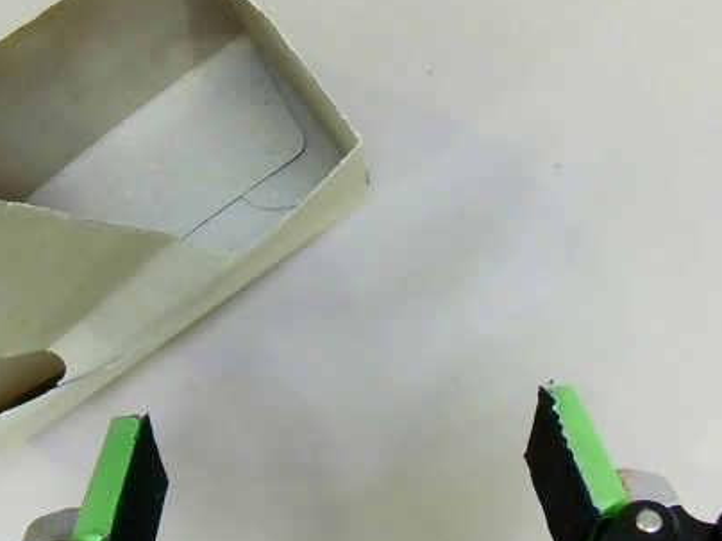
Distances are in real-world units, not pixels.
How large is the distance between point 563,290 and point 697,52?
11.7 centimetres

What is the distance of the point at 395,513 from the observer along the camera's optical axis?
0.237m

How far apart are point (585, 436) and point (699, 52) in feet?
0.651

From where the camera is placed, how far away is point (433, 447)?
0.237 meters

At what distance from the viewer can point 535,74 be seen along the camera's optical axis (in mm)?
240

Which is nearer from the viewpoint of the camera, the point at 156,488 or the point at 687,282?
the point at 156,488

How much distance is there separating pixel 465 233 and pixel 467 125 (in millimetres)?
41

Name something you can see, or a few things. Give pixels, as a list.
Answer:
- carrier (95, 204)

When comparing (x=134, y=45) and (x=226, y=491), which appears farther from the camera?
(x=226, y=491)

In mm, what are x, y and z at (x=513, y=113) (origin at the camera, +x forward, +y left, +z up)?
(240, -59, 60)

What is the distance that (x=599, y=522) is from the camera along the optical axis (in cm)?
9.7

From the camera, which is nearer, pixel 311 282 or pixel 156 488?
pixel 156 488

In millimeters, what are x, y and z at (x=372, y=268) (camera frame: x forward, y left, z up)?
(241, -4, 1)

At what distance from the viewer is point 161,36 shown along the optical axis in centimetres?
21.4

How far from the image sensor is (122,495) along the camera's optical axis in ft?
0.339

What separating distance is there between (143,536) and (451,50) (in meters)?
0.204

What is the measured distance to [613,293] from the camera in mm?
235

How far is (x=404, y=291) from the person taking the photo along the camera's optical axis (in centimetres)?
24.0
